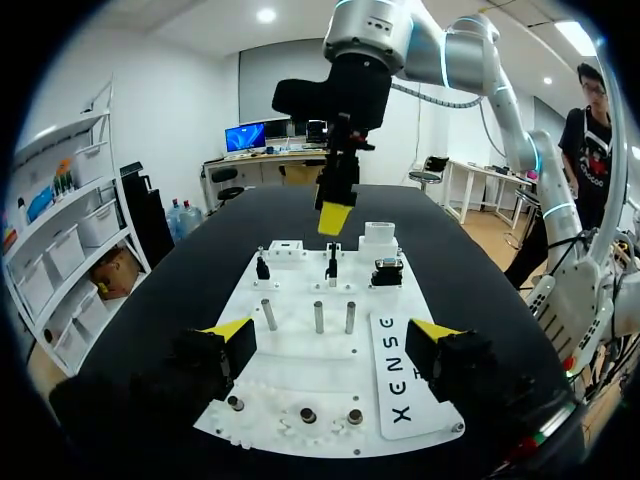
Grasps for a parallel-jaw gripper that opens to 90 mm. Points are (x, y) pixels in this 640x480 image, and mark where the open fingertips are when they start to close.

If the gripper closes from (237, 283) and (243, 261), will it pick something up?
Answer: No

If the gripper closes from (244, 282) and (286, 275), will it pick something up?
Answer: Yes

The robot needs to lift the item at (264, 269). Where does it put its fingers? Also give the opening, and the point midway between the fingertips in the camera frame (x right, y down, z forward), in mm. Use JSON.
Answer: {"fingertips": [[256, 286], [272, 271]], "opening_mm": 35, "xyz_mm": [-86, 45, 268]}

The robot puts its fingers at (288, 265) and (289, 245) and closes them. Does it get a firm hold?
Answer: Yes

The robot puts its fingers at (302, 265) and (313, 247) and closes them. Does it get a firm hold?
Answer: No

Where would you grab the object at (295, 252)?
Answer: [[263, 254], [312, 257]]

